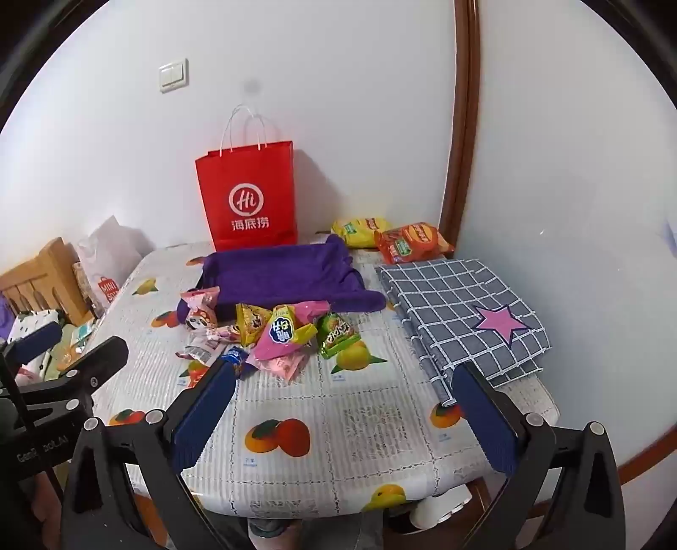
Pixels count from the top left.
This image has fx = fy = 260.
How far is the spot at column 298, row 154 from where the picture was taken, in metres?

about 0.628 metres

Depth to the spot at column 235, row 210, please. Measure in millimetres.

about 574 millimetres

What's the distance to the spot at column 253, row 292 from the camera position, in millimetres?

about 518 millimetres

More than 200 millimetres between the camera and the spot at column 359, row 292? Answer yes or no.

yes

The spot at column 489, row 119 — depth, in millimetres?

about 509 millimetres

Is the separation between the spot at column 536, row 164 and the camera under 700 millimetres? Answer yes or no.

yes

